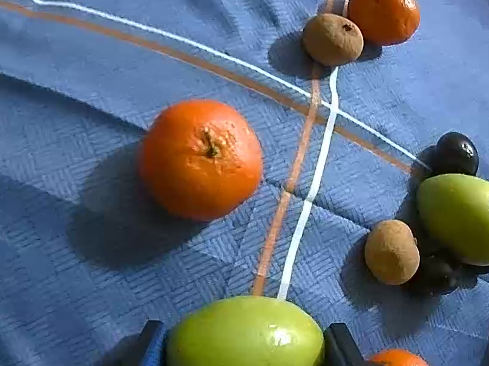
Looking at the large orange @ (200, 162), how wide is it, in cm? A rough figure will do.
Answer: 4 cm
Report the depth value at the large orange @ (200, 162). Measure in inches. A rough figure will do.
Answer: 4 in
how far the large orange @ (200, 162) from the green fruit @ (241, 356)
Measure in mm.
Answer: 55 mm
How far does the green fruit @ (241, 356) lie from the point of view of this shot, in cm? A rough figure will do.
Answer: 10 cm
